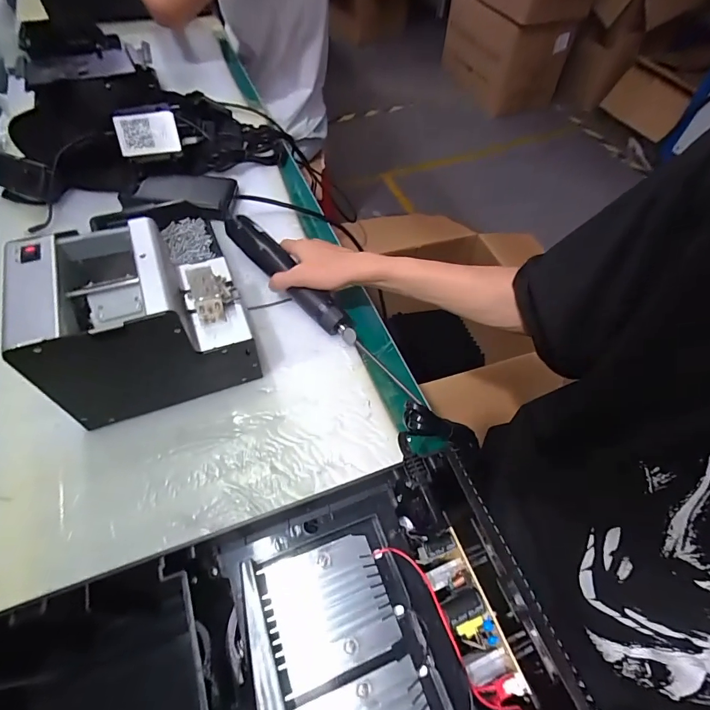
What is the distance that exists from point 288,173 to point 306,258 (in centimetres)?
29.9

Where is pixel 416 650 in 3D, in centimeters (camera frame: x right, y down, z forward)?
(3.8, 18.3, 24.6)

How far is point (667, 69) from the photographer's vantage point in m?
1.781

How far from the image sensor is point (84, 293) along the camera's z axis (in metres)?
0.358

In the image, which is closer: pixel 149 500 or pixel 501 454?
pixel 149 500

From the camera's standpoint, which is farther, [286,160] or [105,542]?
[286,160]

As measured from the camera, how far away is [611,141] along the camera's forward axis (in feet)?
6.676

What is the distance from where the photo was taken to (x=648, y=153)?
6.660 ft

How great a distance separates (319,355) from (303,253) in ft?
0.394

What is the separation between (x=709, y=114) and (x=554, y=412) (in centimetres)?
196.0

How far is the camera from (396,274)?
0.450 meters

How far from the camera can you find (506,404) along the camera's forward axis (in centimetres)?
81.9

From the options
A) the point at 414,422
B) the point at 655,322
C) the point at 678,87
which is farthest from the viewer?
the point at 678,87

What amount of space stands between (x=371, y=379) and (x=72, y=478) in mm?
311

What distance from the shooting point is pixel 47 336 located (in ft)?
1.011

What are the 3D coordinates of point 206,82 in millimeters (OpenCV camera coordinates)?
(-309, -568, 863)

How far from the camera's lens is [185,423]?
423 mm

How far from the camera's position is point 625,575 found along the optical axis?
26.3 centimetres

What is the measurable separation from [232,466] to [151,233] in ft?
0.771

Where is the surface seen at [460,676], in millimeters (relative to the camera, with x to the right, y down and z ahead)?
(65, 197, 242)

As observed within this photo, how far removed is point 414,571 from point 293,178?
62.6 centimetres

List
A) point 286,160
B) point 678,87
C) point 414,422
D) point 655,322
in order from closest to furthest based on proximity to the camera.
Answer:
point 655,322 < point 414,422 < point 286,160 < point 678,87

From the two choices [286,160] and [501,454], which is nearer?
[501,454]
